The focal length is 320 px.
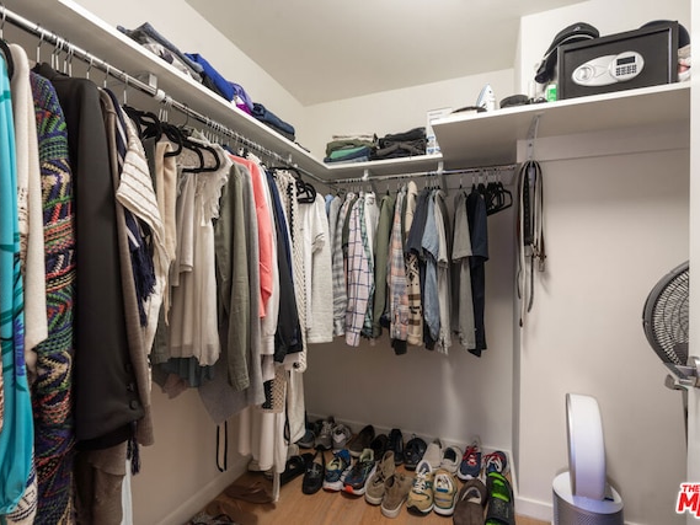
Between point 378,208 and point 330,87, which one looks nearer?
point 378,208

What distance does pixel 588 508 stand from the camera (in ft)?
4.12

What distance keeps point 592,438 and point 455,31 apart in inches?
77.5

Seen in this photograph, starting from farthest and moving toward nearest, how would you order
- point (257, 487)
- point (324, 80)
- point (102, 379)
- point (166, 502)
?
point (324, 80)
point (257, 487)
point (166, 502)
point (102, 379)

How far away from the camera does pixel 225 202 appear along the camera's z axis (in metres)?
1.04

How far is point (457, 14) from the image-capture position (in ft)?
5.31

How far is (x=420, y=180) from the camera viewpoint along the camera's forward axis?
7.23ft

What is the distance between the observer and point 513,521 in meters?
1.47

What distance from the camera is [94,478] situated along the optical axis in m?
0.65

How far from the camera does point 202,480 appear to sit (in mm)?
1604

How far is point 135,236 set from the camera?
682 millimetres

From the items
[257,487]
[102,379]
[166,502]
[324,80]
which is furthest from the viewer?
[324,80]

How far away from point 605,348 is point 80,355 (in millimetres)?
1871

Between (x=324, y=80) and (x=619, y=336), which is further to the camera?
(x=324, y=80)

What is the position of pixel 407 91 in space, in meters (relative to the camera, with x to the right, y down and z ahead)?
(0.40, -1.18, 2.26)

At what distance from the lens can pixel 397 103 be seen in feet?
7.50

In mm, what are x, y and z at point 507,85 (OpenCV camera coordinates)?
(978, -1102, 2045)

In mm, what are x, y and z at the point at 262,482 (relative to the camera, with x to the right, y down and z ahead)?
(-479, 1204, 1764)

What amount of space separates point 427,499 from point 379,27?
2421mm

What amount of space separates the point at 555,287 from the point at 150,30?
1878mm

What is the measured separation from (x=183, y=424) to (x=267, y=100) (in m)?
1.95

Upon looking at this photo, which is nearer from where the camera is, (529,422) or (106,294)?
(106,294)

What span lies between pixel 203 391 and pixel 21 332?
72cm
